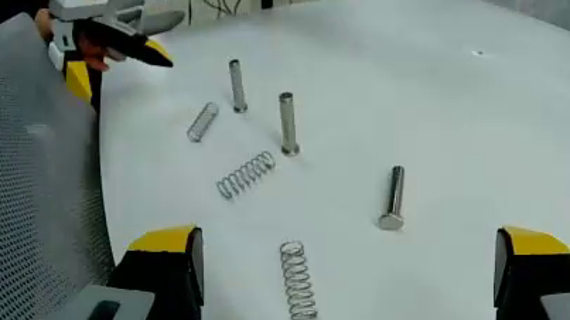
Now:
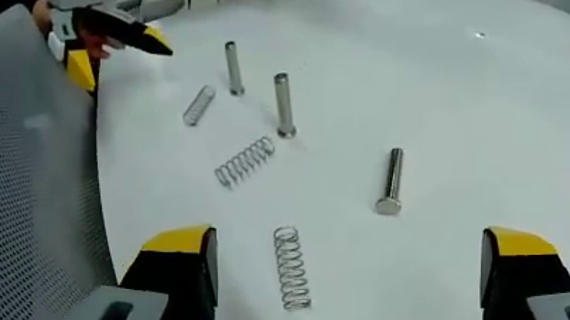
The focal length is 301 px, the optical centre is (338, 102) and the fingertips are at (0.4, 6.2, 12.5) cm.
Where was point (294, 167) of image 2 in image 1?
[297, 182]
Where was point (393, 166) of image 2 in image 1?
[395, 183]
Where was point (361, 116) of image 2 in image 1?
[362, 134]
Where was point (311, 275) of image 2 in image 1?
[317, 288]
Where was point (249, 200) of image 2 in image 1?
[252, 212]
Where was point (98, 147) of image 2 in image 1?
[101, 159]
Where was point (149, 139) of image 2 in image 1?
[152, 152]
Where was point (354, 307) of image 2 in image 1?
[359, 319]
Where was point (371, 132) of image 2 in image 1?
[372, 149]
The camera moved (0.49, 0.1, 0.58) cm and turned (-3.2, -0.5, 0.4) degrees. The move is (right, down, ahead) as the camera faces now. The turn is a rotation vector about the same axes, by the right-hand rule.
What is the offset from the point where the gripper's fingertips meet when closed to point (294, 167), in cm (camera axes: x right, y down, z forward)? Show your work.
Match in image 1: (297, 182)
Lens distortion: small
Corrected for the turn = (297, 182) rotated by (3.2, 0.5, -0.4) degrees = (301, 164)
Shift in x = 301 − 294 = 7 px, too small to triangulate
Depth by eye ≈ 22.8 cm
Right of the camera ≈ -3.4 cm
Down from the camera ≈ 5.1 cm
From the fingertips = (right, down, depth) − fingertips = (-3.4, 5.1, 22.8) − (0.4, 6.2, 12.5) = (-3.8, -1.1, 10.3) cm
Is that point where the fingertips would close? no
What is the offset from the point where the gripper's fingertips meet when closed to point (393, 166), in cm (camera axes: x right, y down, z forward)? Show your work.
Match in image 1: (395, 183)
Lens distortion: small
Corrected for the turn = (395, 183) rotated by (3.2, 0.5, -0.4) degrees = (397, 165)
Shift in x = 397 − 393 = 4 px, too small to triangulate
Depth by eye ≈ 21.8 cm
Right of the camera ≈ 4.1 cm
Down from the camera ≈ 4.8 cm
From the fingertips = (right, down, depth) − fingertips = (4.1, 4.8, 21.8) − (0.4, 6.2, 12.5) = (3.7, -1.4, 9.3) cm
Is that point where the fingertips would close? no
